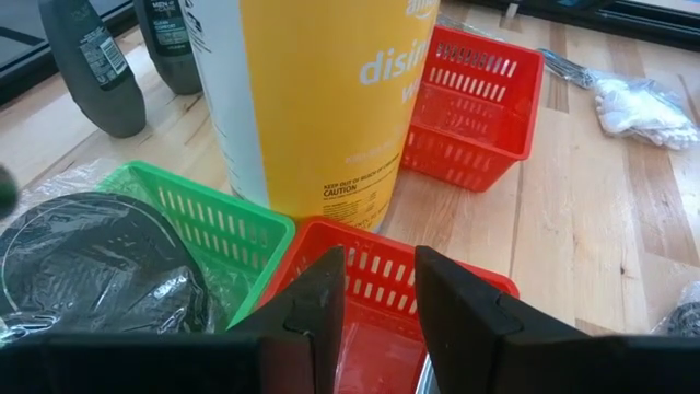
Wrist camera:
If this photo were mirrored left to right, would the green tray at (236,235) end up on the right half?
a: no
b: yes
b
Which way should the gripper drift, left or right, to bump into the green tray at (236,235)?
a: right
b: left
b
